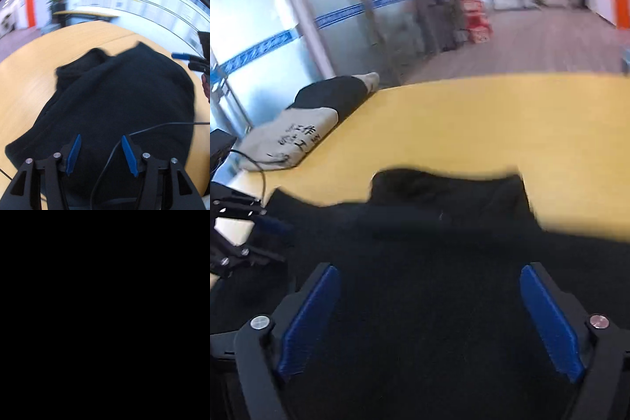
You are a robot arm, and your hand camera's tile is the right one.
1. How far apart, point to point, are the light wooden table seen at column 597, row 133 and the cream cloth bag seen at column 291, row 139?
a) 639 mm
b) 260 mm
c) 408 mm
a
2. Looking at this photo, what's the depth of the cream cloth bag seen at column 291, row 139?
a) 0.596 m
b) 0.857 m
a
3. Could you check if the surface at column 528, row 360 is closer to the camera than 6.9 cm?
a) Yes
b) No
b
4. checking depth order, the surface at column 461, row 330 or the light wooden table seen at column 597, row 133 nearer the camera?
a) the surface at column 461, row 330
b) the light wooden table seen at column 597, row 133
a
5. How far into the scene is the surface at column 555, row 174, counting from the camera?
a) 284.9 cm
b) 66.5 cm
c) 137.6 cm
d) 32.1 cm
d
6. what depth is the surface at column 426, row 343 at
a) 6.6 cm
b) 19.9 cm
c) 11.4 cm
b
